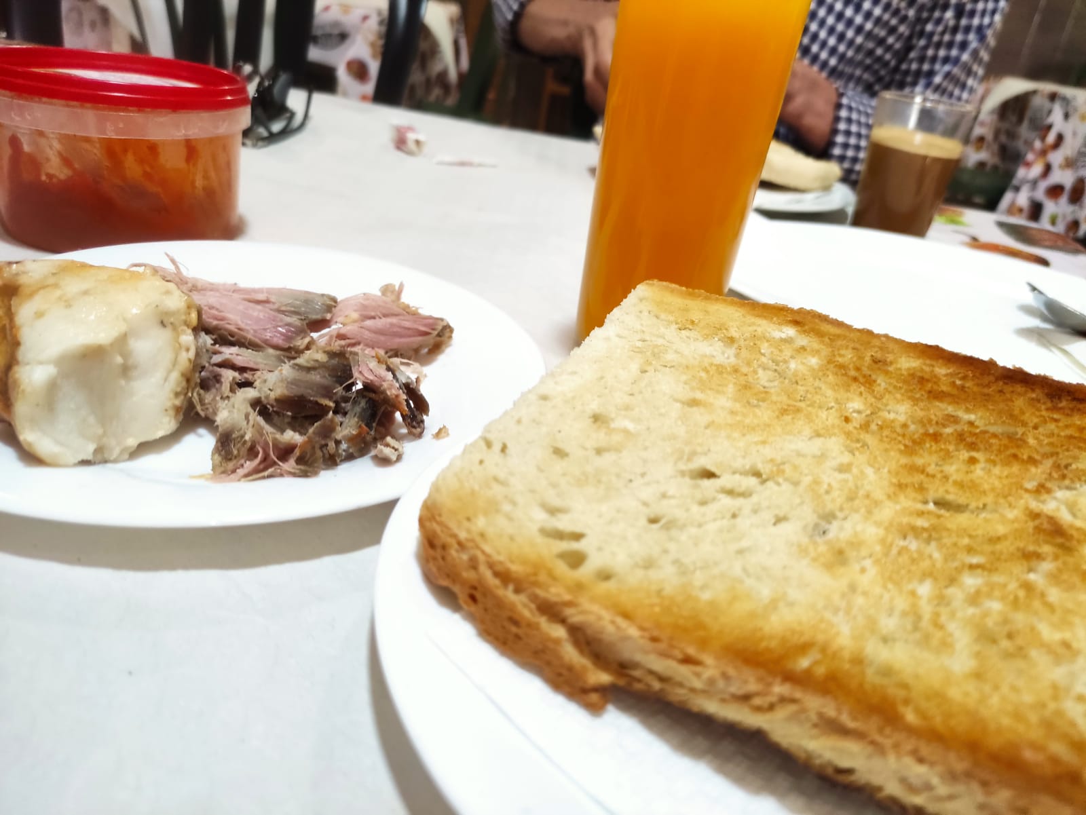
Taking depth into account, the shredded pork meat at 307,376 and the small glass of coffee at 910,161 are 411 mm apart.
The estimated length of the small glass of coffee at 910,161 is 86 mm.
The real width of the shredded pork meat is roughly 73 mm.
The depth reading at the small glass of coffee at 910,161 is 513 mm.
